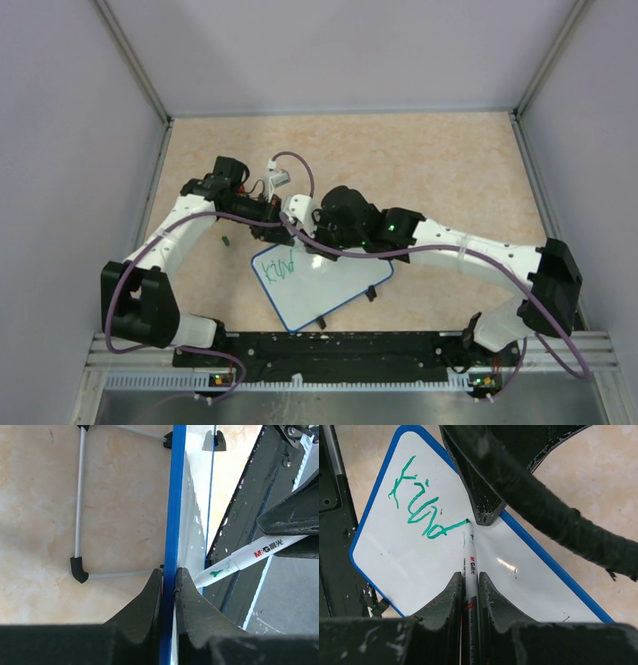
With respect to the fingers, the marker at 255,553 is located on the right.
The scene depth at the marker at 255,553 is 14.6 cm.
